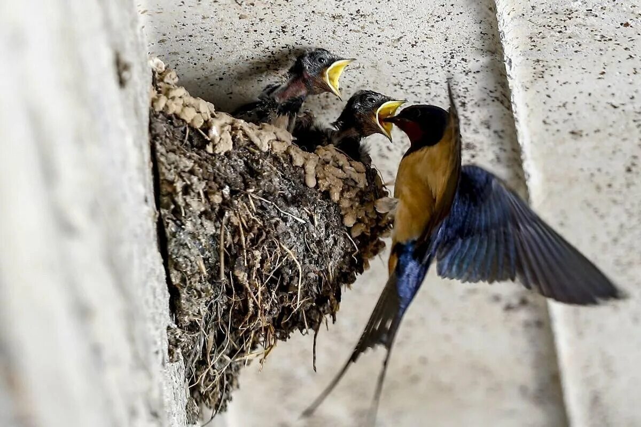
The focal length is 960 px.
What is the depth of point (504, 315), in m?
0.621
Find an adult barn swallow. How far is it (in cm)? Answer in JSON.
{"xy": [464, 235], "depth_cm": 49.8}
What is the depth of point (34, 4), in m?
0.285
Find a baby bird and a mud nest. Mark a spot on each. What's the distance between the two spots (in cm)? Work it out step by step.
Baby bird: at (296, 89), depth: about 50.9 cm
Mud nest: at (252, 234), depth: about 44.4 cm
Offset in the image plane: about 7.8 cm
Depth offset = 50.9 - 44.4 = 6.5 cm
Distance = sqrt(offset in the image plane^2 + depth offset^2) = sqrt(7.8^2 + 6.5^2) = 10.2 cm
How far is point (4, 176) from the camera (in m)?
0.271
